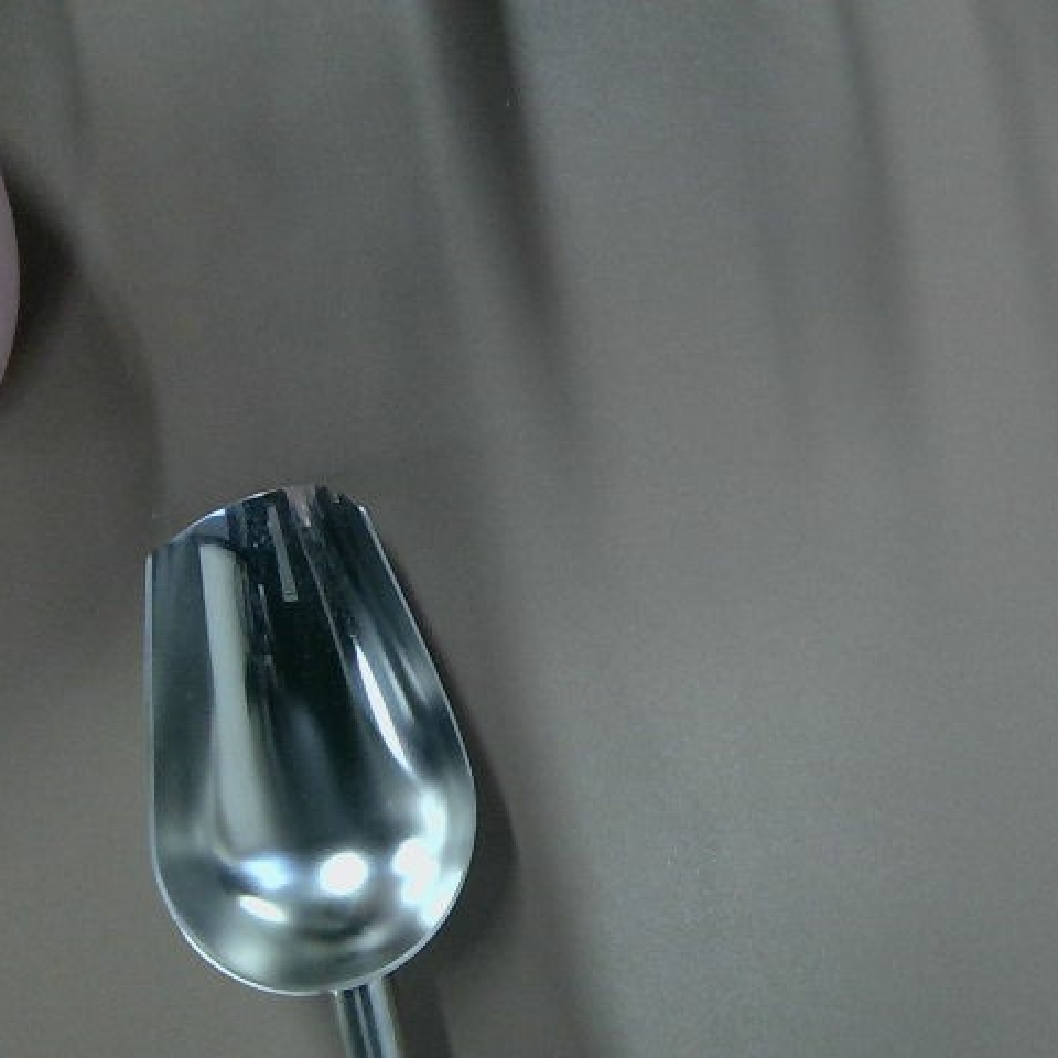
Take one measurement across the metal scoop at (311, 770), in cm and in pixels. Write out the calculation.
True size ~ 14.9 cm
Edges: (301, 487), (319, 989)
Size in the image = sqrt((319 - 301)**2 + (989 - 487)**2) = 502 px
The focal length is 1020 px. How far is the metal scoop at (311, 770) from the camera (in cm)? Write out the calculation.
Depth = focal length * true size / size in the image = 1020 * 14.9 / 502 = 30.3 cm
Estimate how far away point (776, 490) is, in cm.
32.2
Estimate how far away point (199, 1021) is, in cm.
34.2
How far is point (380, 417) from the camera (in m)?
0.32
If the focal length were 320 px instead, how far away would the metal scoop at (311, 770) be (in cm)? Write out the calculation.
Depth = focal length * true size / size in the image = 320 * 14.9 / 502 = 9.5 cm
